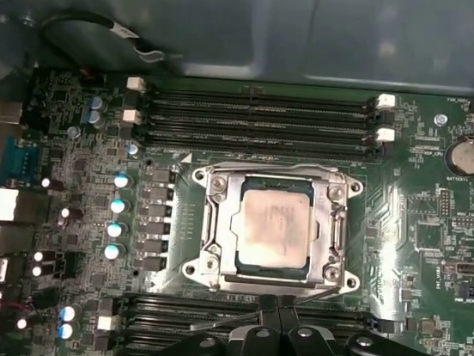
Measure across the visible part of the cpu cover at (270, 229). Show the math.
Real size ≈ 8.3 cm
Edge pixels: (203, 228), (346, 232)
Apparent size = sqrt((346 - 203)^2 + (232 - 228)^2) = 143 px
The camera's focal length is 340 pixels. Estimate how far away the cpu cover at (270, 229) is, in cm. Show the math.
Distance from the camera = focal length * real size / apparent size = 340 * 8.3 / 143 = 19.7 cm
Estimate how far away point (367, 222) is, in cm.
20.2
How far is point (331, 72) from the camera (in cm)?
20.2
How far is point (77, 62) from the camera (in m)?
0.20
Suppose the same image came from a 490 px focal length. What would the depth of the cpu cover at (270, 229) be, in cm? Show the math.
Distance from the camera = focal length * real size / apparent size = 490 * 8.3 / 143 = 28.4 cm
